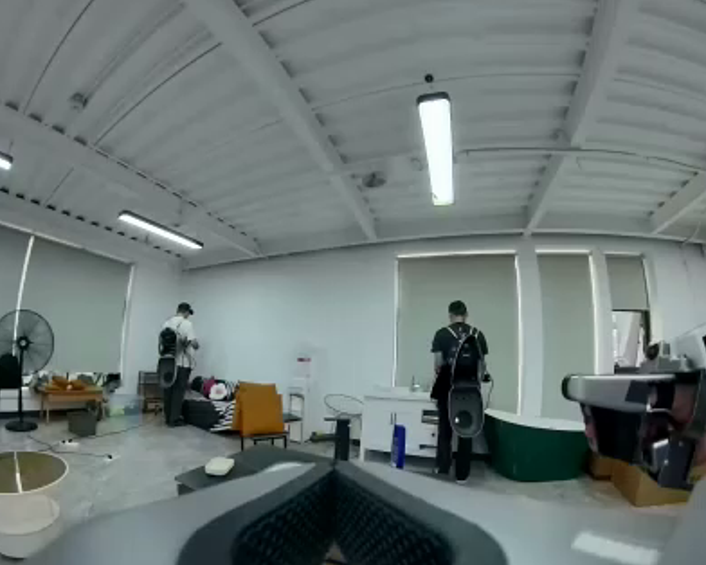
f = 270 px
depth of the cabinet at pixel x=238, y=468
(in meters) Answer: 0.76
What is the distance between the camera and pixel x=301, y=387 (meters)? Answer: 3.41
Verify: pixel x=101, y=493 has smaller depth from the camera than pixel x=263, y=362. Yes or no? Answer: Yes.
What's the camera's distance to pixel x=508, y=448 (meters)? Answer: 2.18
which is nearer, pixel x=418, y=276 or pixel x=330, y=155 Answer: pixel x=330, y=155
How far do you reckon the cabinet at pixel x=238, y=468 is from pixel x=101, y=493 (meters)? Answer: 1.76
How far away does pixel x=476, y=448 sit from the point where this was shot (meters)? Answer: 2.61
